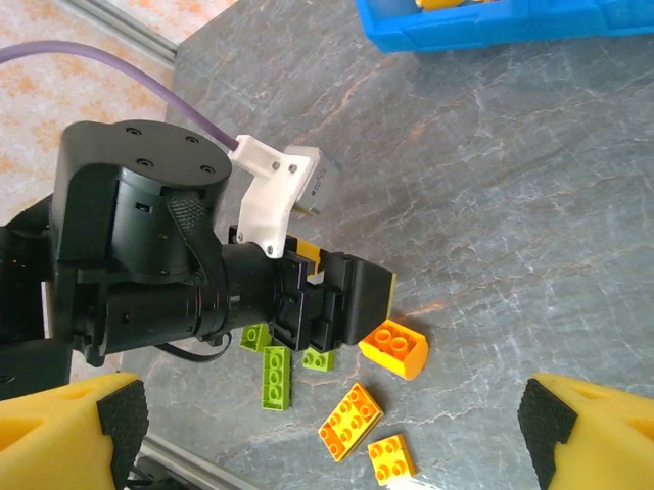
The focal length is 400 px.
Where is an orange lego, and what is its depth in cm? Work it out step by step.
Pixel: (358, 412)
Endpoints: (333, 410), (364, 436)
Span in the image = √((364 − 333)² + (436 − 410)²) = 40 px
True span ≈ 3.4 cm
Distance = focal length × true span / span in the image = 400 × 3.4 / 40 = 34.0 cm
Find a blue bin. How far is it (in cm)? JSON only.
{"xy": [395, 25], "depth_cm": 35.5}
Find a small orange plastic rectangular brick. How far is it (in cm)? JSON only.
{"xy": [389, 453], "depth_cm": 31.9}
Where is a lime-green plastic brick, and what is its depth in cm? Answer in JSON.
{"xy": [276, 393], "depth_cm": 41.7}
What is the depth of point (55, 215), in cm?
17.2
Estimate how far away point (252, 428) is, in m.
0.44
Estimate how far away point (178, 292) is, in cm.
21.1
